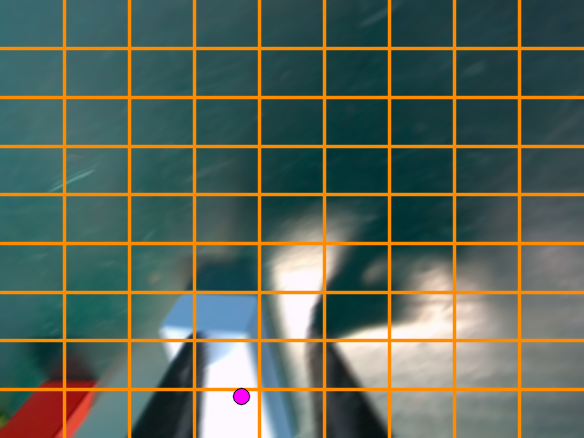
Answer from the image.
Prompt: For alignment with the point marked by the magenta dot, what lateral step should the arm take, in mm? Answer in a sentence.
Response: That's 7 millimeters to the left.

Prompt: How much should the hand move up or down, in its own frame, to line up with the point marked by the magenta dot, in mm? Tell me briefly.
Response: Estimate: 10 millimeters down.

